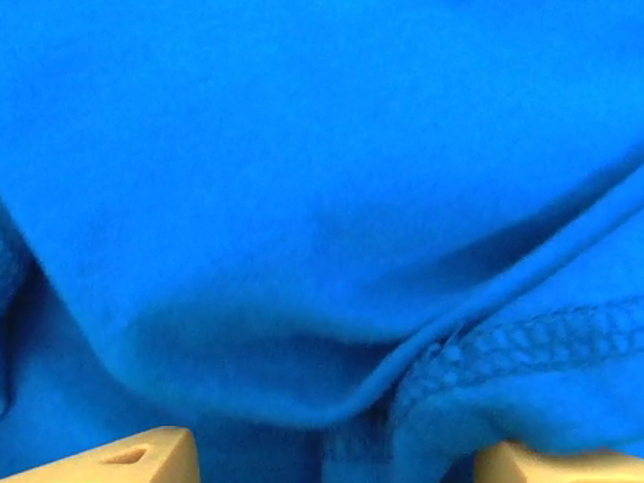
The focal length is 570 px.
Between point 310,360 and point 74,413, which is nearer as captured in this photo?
point 310,360

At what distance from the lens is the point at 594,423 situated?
7.3 cm

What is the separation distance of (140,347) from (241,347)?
0.050ft

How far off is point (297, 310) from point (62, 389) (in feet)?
0.213

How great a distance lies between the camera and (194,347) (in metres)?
0.088

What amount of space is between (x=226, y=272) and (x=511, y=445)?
0.156 feet

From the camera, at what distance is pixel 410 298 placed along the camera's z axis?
8.6cm

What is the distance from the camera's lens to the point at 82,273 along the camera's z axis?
0.087 meters

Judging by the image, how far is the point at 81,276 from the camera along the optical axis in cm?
8.7

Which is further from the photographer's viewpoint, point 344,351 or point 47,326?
point 47,326

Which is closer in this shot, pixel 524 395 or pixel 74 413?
pixel 524 395

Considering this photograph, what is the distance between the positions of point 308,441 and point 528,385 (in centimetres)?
5.2

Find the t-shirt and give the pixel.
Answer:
(302, 112)

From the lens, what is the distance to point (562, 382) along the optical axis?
0.241 feet

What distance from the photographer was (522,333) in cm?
7.6

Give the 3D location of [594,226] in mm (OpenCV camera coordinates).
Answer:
(38, -2, 79)

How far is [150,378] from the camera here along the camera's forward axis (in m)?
0.087

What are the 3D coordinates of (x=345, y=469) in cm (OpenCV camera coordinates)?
(0.4, 3.8, 9.5)
